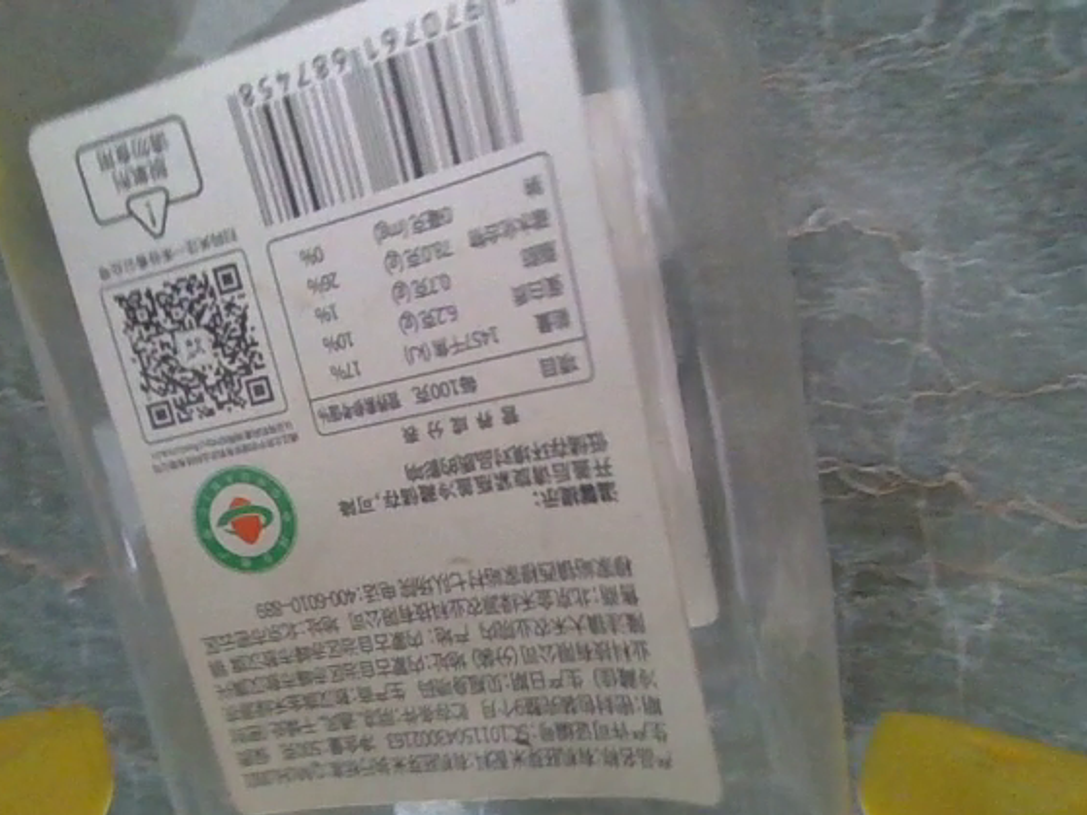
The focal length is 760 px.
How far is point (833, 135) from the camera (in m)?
0.110
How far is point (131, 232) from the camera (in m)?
0.144
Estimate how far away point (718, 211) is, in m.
0.116
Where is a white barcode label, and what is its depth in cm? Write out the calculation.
Location: (384, 115)
Endpoints: (357, 48), (404, 184)
Size in pixels = √((404 − 357)² + (184 − 48)²) = 144 px
True size ≈ 2.4 cm
Distance from the camera = focal length × true size / size in pixels = 760 × 2.4 / 144 = 12.7 cm
